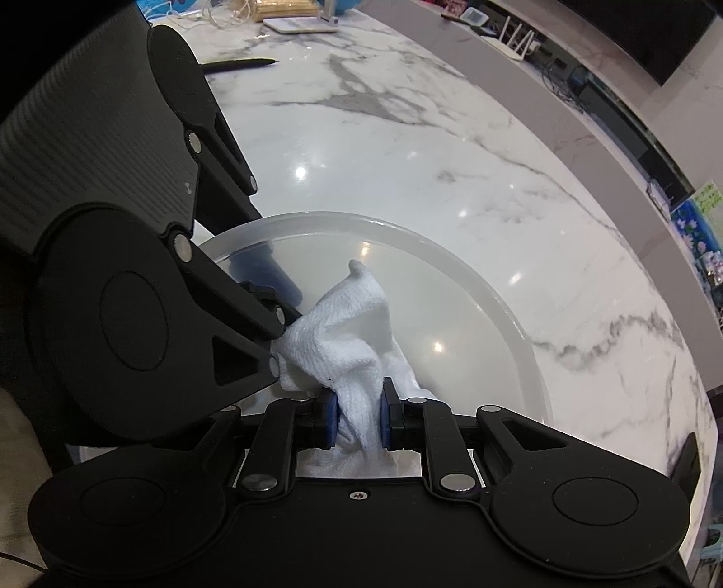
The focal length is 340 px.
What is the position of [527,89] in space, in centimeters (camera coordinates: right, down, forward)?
(68.1, -87.3, 103.9)

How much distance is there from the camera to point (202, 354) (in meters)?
0.065

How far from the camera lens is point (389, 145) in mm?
276

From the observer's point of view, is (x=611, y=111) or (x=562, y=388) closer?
(x=562, y=388)

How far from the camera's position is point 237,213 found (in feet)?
0.381

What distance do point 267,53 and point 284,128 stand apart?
0.555 feet

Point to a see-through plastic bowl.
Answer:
(468,307)

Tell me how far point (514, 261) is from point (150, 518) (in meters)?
0.282

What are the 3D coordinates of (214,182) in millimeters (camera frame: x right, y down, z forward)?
(-46, -39, 96)

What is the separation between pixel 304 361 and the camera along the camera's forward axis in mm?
118

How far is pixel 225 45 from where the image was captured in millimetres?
297

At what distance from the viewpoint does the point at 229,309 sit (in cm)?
8.8

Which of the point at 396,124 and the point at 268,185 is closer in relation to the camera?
the point at 268,185

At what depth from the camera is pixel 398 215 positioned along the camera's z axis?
0.783 feet

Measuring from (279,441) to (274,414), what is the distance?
1.8 centimetres

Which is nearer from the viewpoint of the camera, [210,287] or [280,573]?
[280,573]

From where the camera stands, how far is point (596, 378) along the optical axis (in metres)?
0.235

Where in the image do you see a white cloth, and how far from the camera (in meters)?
[342, 325], 0.116 meters

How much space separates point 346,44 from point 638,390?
56.1 centimetres
